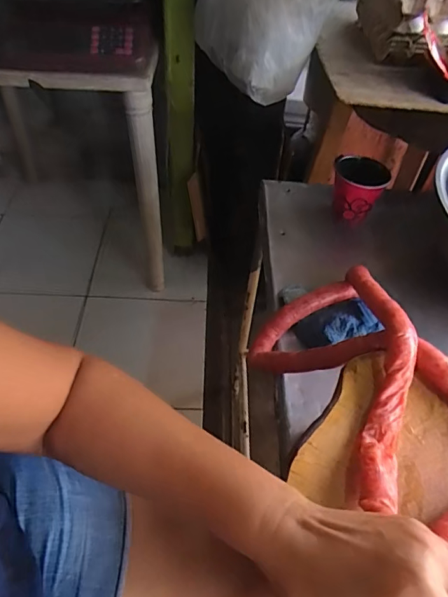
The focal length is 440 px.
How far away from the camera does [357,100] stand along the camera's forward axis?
0.711m

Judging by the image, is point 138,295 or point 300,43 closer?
point 300,43

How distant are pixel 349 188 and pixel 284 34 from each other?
1.162 ft

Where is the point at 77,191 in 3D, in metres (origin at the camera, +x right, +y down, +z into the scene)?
(-0.571, -0.417, 1.723)

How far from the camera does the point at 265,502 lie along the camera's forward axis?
11.16 inches

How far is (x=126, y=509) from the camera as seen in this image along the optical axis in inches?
17.52

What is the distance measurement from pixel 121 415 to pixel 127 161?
1400 mm

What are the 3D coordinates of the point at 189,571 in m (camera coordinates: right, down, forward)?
(-0.033, 0.263, 0.426)

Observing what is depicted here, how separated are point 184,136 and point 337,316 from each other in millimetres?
878

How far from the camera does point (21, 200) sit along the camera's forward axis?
67.62 inches

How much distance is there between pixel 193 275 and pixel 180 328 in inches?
8.01

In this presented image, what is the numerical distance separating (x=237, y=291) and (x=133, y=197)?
0.549 metres

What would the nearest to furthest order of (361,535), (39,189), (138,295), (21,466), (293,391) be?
(361,535) < (21,466) < (293,391) < (138,295) < (39,189)

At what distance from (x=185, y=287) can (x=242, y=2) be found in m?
0.870

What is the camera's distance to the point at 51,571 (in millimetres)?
400

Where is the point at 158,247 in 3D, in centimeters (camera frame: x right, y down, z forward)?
(-20.2, -15.5, 136.0)

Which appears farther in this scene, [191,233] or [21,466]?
[191,233]

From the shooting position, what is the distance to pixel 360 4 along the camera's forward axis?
97.6 cm

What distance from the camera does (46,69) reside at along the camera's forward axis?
93.6 centimetres

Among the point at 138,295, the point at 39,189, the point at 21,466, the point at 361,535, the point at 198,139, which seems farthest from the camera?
the point at 39,189

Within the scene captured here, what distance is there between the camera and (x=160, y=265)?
1.406 metres

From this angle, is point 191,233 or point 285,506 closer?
point 285,506

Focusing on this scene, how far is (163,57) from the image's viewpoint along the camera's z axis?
97.9cm
